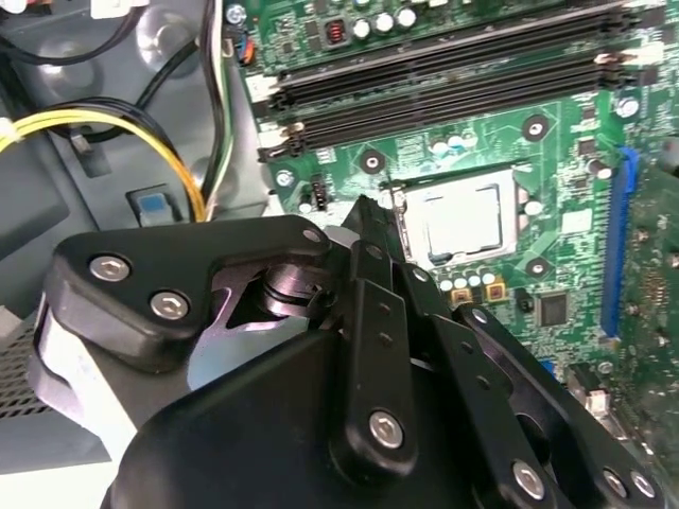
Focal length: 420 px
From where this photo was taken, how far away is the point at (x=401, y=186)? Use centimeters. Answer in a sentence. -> The camera sees the point at (x=401, y=186) at a depth of 20.6 centimeters.
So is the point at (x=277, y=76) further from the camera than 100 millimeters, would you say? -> yes
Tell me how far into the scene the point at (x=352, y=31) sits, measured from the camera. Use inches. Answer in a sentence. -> The point at (x=352, y=31) appears at a camera distance of 6.6 inches.
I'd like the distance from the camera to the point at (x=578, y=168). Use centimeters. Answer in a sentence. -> Looking through the camera, the point at (x=578, y=168) is about 19.8 centimeters away.
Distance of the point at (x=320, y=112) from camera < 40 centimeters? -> yes
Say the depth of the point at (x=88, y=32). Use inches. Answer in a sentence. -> In this image, the depth of the point at (x=88, y=32) is roughly 7.4 inches.
